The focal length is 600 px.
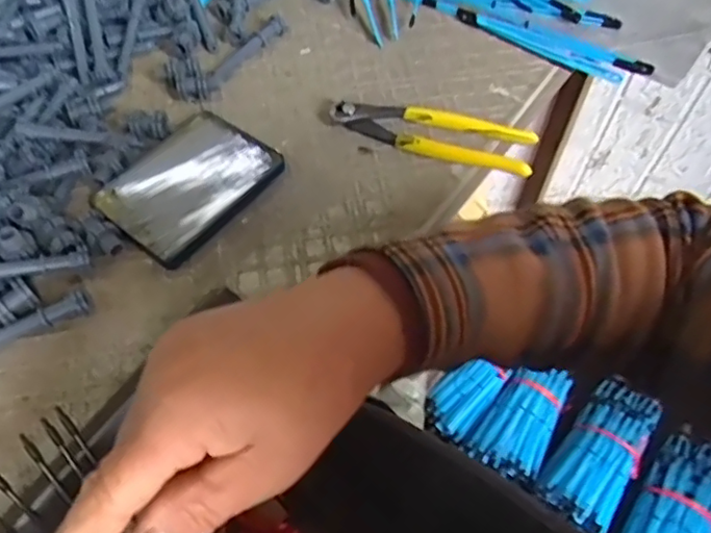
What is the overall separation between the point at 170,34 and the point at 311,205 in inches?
9.17

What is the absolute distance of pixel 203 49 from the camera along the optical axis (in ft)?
1.812

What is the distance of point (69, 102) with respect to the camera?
48.8 cm

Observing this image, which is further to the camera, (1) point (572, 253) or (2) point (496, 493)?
(2) point (496, 493)

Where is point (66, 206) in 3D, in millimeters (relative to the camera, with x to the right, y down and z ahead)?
(-225, -46, 454)

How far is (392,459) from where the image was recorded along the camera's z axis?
1.659ft

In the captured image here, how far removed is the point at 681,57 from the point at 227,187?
0.421 meters

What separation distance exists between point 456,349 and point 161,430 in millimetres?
113

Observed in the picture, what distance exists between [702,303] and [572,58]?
1.110 feet

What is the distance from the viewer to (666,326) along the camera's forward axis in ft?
0.883

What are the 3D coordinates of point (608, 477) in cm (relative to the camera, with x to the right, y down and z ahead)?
(41.2, 34.4, 98.9)

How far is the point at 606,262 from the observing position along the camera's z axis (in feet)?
0.878

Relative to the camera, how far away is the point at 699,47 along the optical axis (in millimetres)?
553

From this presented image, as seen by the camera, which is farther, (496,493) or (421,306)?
(496,493)

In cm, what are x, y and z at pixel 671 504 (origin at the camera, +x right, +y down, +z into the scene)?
(51.2, 38.5, 98.5)

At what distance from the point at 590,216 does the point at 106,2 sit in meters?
0.484

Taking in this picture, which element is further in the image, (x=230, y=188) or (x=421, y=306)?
(x=230, y=188)

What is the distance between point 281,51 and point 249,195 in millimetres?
174

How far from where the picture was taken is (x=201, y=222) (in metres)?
0.444

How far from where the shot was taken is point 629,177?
0.850 m

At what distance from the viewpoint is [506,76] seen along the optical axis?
20.80 inches

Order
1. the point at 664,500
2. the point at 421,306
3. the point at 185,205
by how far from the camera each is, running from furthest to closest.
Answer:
the point at 664,500 → the point at 185,205 → the point at 421,306

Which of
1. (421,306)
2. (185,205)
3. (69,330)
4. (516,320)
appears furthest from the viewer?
(185,205)
